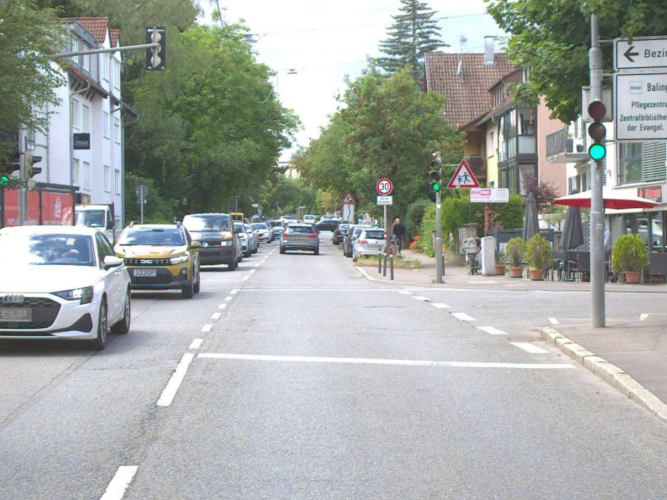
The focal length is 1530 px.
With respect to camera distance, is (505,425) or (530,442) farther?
(505,425)

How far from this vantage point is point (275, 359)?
16971 millimetres

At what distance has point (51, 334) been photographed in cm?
1724

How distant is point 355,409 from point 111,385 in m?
2.61

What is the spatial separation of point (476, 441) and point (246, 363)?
220 inches

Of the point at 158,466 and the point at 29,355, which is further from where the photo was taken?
the point at 29,355

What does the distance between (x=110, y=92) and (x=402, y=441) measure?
63.8 meters

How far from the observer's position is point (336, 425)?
1174 cm

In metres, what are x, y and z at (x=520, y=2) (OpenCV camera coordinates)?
(2.96, -3.88, 24.24)

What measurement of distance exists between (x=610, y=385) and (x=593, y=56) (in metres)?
9.11

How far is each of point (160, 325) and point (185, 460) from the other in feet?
41.8

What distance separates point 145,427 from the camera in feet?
36.9

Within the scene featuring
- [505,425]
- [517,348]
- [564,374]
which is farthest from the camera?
[517,348]

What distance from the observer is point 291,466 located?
973 cm

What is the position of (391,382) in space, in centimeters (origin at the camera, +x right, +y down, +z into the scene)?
(57, 129, 1497)

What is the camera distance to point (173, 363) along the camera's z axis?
1608 centimetres

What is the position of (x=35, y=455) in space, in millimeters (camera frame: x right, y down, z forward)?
(-1957, 1344, 10043)

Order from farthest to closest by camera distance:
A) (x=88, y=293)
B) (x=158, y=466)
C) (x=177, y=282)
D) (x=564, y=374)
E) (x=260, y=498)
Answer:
(x=177, y=282)
(x=88, y=293)
(x=564, y=374)
(x=158, y=466)
(x=260, y=498)

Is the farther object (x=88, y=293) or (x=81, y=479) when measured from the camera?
(x=88, y=293)

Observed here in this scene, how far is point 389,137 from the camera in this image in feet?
182

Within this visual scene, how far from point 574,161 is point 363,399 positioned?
4729cm

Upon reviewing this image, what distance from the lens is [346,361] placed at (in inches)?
670

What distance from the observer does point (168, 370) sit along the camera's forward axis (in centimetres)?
1566
